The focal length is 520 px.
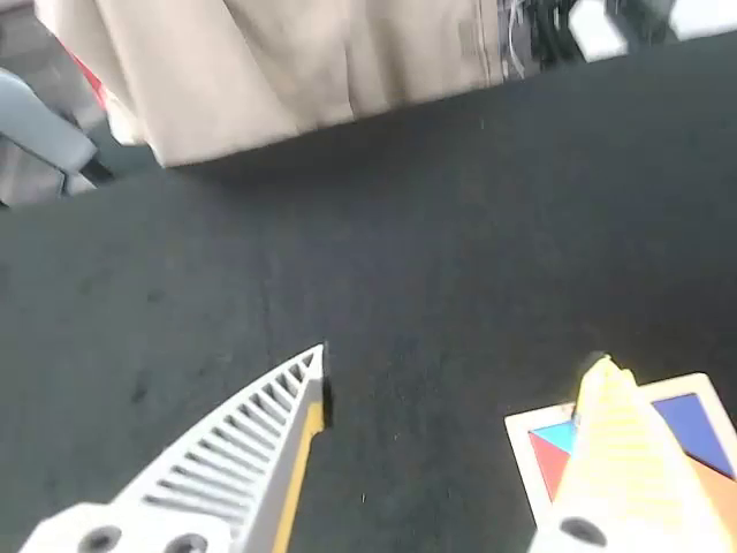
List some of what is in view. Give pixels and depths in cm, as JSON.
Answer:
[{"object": "tray", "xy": [521, 430], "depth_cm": 34.0}]

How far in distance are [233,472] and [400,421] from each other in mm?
286

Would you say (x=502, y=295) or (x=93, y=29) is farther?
(x=93, y=29)

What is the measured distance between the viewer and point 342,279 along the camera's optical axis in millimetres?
428

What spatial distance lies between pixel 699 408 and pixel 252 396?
0.314 meters

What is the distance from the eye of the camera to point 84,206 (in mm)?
564

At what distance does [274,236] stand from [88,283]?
195 millimetres

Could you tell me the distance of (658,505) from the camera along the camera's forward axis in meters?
0.081

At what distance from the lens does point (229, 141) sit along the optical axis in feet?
1.864

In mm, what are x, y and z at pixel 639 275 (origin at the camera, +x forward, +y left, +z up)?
(367, -191, -1)

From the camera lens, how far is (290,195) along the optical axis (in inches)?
19.34

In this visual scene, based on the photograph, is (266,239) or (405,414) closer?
(405,414)

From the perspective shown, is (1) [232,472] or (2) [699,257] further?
(2) [699,257]

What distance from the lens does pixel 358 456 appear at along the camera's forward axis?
1.174 ft

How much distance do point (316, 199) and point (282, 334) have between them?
0.134 meters

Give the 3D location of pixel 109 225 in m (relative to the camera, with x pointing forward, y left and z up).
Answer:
(0.539, 0.266, 0.051)

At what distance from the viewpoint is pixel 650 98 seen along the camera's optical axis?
0.432 m

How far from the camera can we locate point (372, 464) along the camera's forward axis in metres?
0.353
